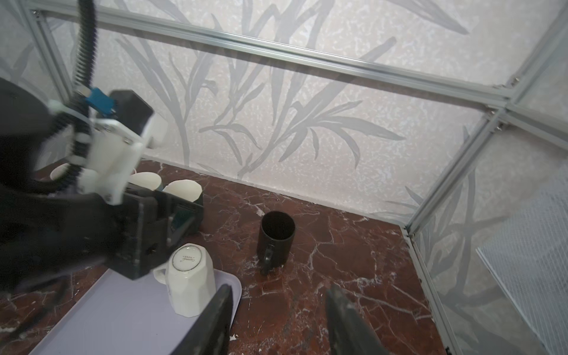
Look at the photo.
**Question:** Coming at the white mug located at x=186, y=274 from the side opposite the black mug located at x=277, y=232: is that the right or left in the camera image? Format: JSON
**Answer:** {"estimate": "left"}

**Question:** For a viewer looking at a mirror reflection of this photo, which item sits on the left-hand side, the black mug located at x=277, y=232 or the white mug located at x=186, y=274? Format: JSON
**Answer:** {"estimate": "the black mug"}

